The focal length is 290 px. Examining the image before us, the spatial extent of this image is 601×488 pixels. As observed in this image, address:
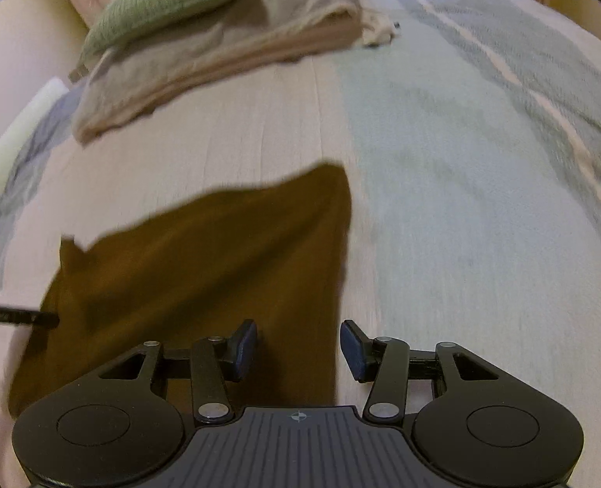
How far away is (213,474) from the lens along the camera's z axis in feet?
0.12

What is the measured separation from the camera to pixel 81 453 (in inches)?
1.27

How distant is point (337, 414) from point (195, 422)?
0.03 meters

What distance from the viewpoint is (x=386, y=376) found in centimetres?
7.1

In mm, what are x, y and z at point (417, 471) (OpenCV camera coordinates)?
(21, 40, 37)

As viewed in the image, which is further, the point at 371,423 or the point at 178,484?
the point at 371,423

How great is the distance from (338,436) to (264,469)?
17 millimetres

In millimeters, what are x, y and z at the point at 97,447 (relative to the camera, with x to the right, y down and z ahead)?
(-40, 40, 36)

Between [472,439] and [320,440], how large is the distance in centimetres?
3.2

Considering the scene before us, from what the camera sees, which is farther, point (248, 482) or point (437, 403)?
point (437, 403)

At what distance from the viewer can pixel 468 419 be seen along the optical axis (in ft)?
0.16

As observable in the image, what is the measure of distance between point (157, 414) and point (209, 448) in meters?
0.02

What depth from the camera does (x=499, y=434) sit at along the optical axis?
0.134 ft

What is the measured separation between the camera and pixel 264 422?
0.05m

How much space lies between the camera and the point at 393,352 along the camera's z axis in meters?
0.09

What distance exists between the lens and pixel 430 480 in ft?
0.11
